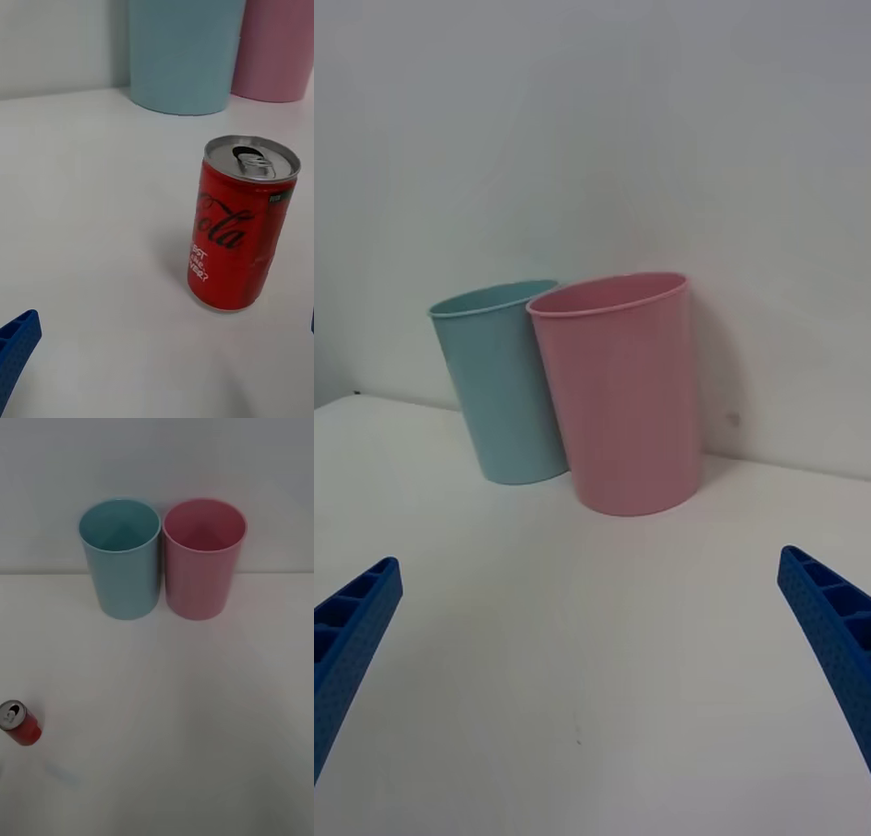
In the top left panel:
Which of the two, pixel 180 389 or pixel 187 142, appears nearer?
pixel 180 389

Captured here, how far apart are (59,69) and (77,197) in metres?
0.297

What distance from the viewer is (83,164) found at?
0.389 metres

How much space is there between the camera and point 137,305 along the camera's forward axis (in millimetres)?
237

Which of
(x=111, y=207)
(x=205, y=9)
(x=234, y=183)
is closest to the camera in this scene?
(x=234, y=183)

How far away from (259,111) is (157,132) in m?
0.177

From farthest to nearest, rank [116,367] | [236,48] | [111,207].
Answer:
[236,48]
[111,207]
[116,367]

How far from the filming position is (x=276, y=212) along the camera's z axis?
188mm

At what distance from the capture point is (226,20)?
0.450 metres

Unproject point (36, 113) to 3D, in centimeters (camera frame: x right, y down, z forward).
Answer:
(-15.9, -12.7, 49.2)

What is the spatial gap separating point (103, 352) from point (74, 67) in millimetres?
463

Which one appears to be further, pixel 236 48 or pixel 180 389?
pixel 236 48

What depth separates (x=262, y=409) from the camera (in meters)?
0.184

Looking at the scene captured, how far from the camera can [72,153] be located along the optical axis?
408 mm

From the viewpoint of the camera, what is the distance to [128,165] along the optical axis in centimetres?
39.0

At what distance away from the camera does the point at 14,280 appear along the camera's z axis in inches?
9.93

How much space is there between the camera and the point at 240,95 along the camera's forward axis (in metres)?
0.588

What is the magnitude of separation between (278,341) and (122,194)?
0.190 metres

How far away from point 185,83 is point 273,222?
34.1 centimetres

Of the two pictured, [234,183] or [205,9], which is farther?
[205,9]

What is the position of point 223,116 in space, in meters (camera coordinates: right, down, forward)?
(0.096, -0.133, 0.515)

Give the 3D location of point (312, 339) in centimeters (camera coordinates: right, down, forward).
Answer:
(9.7, 8.1, 21.8)

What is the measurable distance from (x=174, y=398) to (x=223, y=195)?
0.110 m
